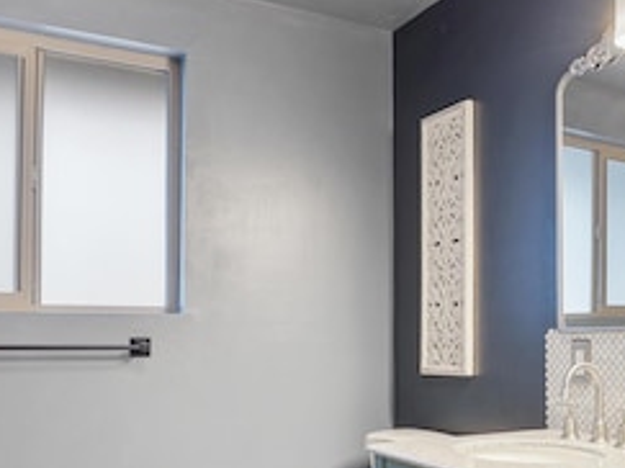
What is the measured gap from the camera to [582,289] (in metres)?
2.12

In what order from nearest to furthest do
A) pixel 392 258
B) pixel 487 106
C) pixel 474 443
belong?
pixel 474 443
pixel 487 106
pixel 392 258

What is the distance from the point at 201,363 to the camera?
287cm

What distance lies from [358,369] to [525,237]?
0.97 m

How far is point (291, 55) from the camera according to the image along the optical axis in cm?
314

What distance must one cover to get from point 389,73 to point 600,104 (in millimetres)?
1281

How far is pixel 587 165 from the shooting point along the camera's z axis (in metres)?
2.14

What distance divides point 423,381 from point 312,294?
52cm

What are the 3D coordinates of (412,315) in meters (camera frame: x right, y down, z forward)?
(0.38, 0.30, 2.99)

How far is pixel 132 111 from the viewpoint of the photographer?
306cm

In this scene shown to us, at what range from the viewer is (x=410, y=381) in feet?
9.81

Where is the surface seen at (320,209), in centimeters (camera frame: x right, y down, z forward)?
(4, -8, 310)

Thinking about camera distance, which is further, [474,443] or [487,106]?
[487,106]

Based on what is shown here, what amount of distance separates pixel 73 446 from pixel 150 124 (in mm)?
1123

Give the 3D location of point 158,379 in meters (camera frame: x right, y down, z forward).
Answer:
(-0.50, 0.50, 2.82)

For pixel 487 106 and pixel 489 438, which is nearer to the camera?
pixel 489 438

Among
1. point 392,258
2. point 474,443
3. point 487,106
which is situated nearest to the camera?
point 474,443

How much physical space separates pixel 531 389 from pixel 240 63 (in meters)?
1.57

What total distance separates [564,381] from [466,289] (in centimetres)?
55

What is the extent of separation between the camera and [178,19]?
3018 millimetres

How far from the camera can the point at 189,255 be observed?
2894 mm

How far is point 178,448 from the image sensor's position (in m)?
2.81

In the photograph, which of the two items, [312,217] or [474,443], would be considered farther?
[312,217]
